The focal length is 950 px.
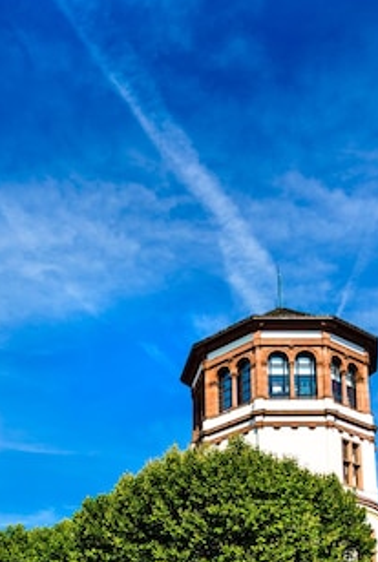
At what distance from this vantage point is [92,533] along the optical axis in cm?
4503

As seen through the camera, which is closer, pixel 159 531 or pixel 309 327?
pixel 159 531

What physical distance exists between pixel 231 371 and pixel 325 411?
6821mm

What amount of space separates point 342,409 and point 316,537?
57.5 feet

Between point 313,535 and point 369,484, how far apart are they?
1781 centimetres

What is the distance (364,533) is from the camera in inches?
1768

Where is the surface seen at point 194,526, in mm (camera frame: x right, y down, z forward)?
(255, 10571, 40267)

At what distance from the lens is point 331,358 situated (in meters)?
59.0

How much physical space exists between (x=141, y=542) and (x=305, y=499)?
306 inches

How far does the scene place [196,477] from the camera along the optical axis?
42.1m

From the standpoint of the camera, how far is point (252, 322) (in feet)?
193

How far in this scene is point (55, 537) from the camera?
163ft

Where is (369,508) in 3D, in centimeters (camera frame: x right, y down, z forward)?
(1085, 1365, 5663)

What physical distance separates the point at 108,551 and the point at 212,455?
22.3ft

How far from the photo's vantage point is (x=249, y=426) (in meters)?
57.3

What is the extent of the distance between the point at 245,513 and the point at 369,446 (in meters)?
21.2

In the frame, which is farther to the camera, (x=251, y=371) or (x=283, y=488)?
(x=251, y=371)

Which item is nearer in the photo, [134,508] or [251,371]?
[134,508]

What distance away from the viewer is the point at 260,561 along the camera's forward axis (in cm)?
3853

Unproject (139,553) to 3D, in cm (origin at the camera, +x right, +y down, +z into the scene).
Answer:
(-216, 1210, 4125)

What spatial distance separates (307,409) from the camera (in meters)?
57.0
